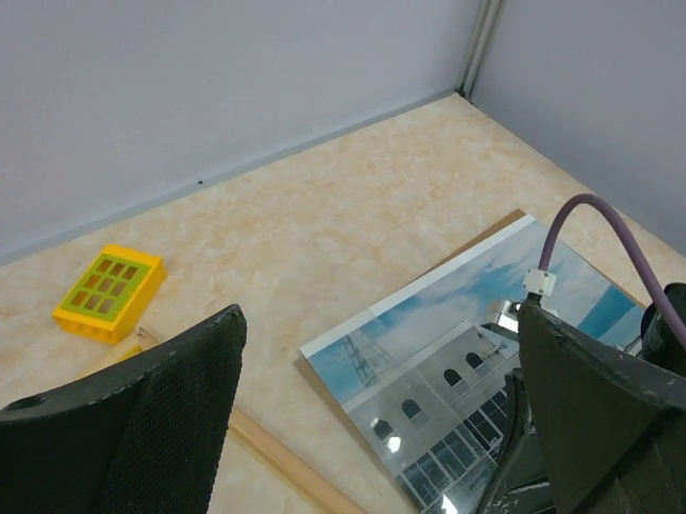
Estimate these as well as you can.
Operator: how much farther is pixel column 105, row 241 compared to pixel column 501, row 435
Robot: 4.7 inches
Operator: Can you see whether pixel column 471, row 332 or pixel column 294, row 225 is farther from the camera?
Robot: Pixel column 294, row 225
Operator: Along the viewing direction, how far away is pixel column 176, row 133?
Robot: 23.6 inches
